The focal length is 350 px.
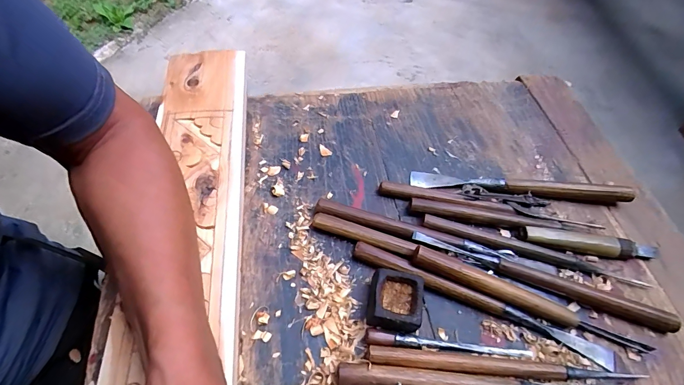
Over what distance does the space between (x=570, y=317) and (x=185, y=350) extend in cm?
32.9

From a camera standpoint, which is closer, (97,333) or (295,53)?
(97,333)

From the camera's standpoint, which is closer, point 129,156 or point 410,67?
point 129,156

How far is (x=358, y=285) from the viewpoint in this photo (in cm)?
34.1

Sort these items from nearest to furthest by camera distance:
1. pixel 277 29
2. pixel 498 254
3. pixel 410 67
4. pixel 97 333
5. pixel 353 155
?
pixel 97 333
pixel 498 254
pixel 353 155
pixel 410 67
pixel 277 29

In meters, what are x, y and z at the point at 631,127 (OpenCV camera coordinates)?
(1.003, -0.226, 1.216)

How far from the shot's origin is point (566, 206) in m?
0.406

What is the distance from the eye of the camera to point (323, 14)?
1.453 meters

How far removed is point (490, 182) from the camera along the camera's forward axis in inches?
16.00

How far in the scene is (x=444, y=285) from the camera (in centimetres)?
33.5

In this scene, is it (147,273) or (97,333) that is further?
(97,333)

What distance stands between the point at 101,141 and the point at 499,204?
0.389m

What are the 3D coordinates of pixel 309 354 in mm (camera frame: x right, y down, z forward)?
(-28, 140, 303)

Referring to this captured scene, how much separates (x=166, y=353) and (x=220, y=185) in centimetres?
18.3

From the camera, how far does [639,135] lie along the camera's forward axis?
121.3 centimetres

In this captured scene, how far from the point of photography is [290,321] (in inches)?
12.52

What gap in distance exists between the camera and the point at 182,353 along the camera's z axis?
216mm

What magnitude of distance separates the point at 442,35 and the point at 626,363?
1295 mm

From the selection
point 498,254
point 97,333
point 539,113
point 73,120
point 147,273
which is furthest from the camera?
point 539,113

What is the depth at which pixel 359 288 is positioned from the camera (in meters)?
0.340

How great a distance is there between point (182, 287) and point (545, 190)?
0.387m

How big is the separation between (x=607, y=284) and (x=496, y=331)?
131mm

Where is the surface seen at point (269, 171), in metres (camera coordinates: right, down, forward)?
(-0.085, -0.025, 0.411)
